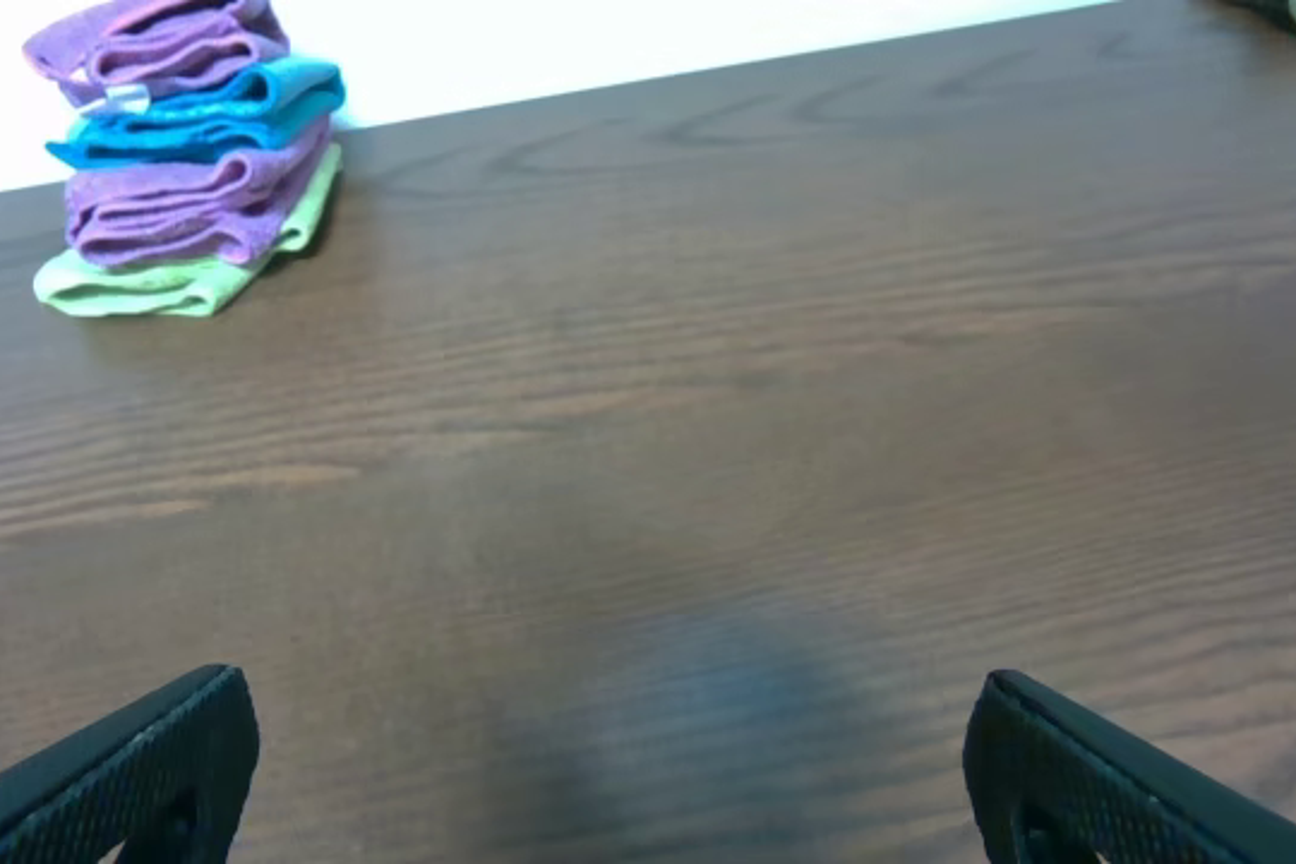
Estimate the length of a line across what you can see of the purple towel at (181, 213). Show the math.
True span ≈ 12.3 cm
Edge pixels: (68, 239), (306, 186)
Span in pixels = sqrt((306 - 68)^2 + (239 - 186)^2) = 244 px
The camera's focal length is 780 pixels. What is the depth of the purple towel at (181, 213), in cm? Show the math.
Depth = focal length * true span / span in pixels = 780 * 12.3 / 244 = 39.3 cm
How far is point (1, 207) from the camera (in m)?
0.522
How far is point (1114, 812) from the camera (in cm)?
6.9
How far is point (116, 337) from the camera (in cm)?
40.1
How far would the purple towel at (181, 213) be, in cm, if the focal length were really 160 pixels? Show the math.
Depth = focal length * true span / span in pixels = 160 * 12.3 / 244 = 8.1 cm
